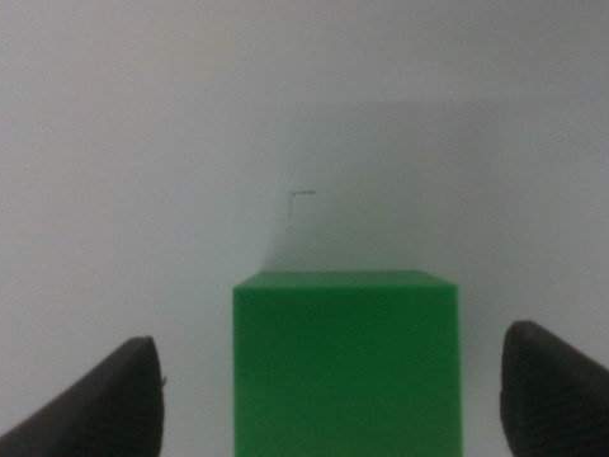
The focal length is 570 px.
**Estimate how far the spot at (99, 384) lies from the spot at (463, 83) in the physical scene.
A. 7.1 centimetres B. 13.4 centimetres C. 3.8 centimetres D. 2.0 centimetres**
B

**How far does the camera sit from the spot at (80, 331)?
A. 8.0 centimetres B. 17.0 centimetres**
B

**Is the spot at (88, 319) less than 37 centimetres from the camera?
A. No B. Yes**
B

